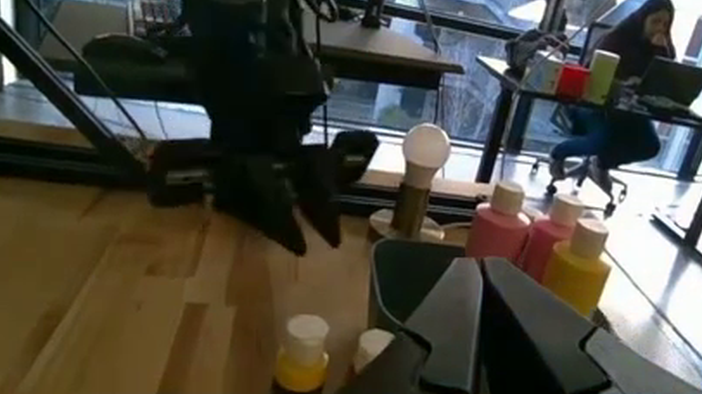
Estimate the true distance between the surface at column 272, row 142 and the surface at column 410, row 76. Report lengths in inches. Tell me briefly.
Approximately 34 inches.
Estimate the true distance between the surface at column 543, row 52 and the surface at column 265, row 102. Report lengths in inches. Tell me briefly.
Approximately 89 inches.
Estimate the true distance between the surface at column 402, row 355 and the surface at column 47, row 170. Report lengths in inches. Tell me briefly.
Approximately 29 inches.
